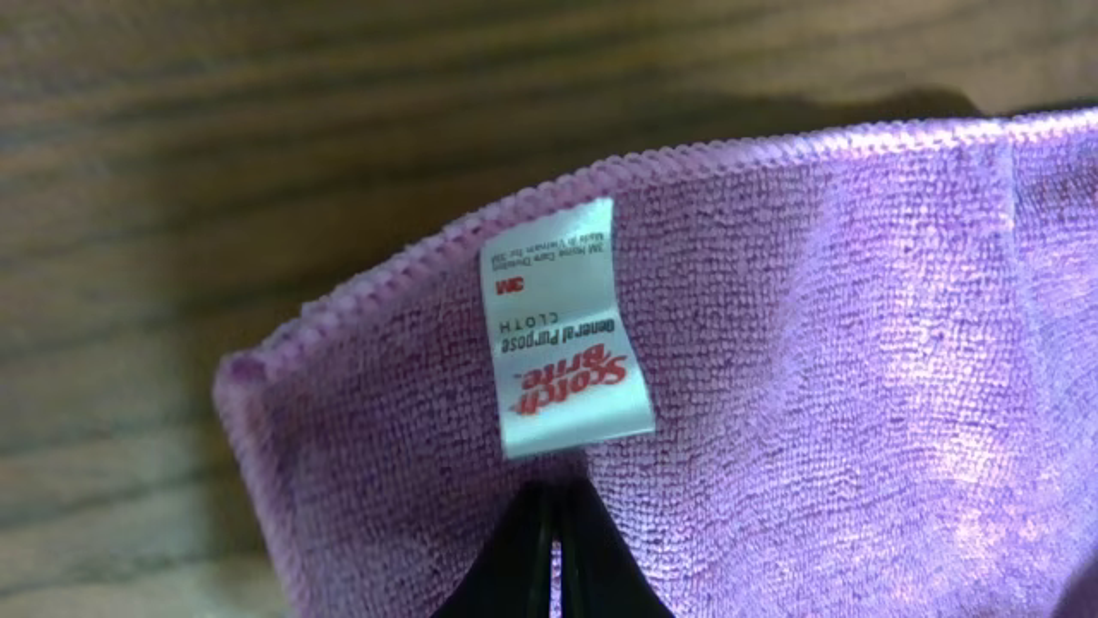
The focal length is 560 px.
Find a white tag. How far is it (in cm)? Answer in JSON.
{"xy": [570, 380], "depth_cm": 9.4}
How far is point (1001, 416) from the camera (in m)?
0.121
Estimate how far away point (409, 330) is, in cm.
8.7
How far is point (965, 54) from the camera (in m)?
0.100
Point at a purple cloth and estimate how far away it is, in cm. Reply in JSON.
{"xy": [855, 265], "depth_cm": 10.7}
